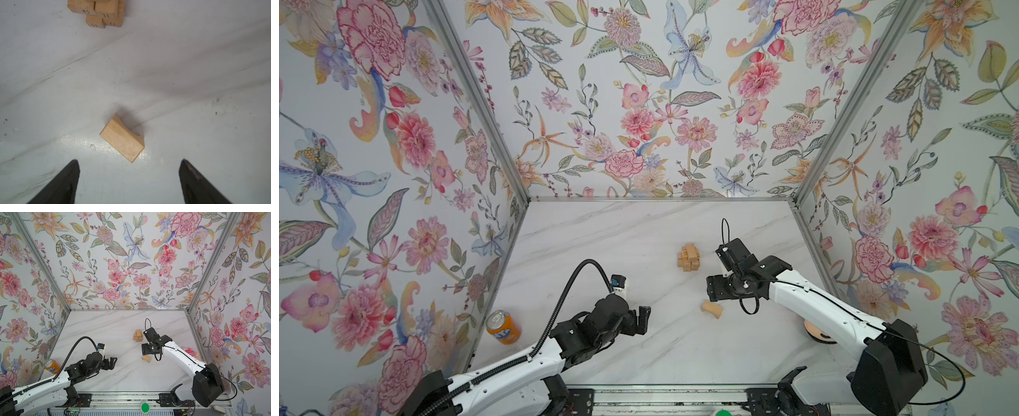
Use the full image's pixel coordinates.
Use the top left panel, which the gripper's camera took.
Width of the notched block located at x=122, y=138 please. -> About 3.2 centimeters
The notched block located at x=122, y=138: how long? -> About 5.9 centimeters
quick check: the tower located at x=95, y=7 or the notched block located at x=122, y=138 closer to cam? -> The tower
